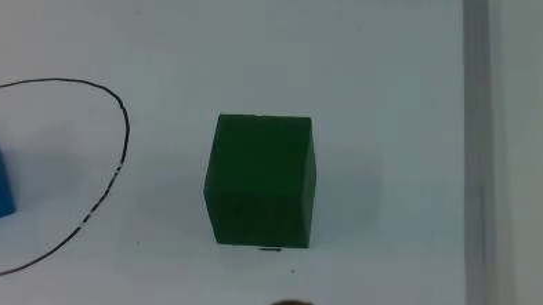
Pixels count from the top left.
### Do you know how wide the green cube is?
I'd estimate 5 cm.

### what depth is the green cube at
It's 40 cm away.

